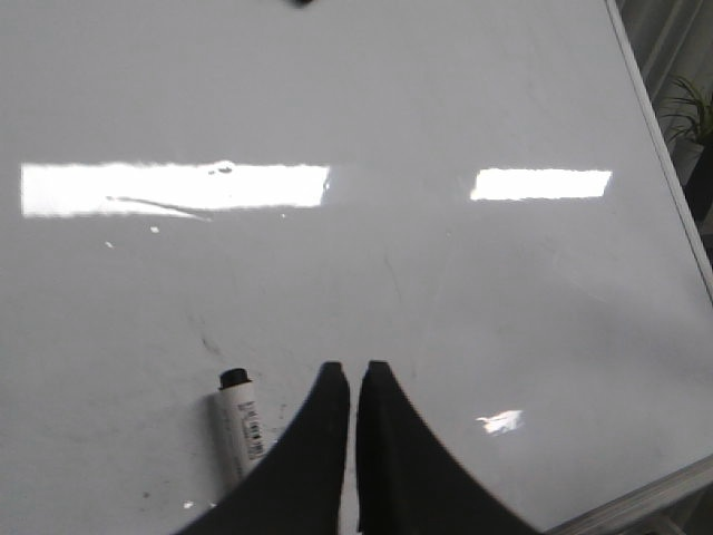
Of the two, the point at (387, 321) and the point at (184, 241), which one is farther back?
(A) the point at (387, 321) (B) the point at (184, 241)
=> (A) the point at (387, 321)
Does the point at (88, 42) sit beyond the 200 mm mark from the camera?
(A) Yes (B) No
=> (A) Yes
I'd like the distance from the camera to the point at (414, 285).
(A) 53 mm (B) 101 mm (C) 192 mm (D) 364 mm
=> (D) 364 mm
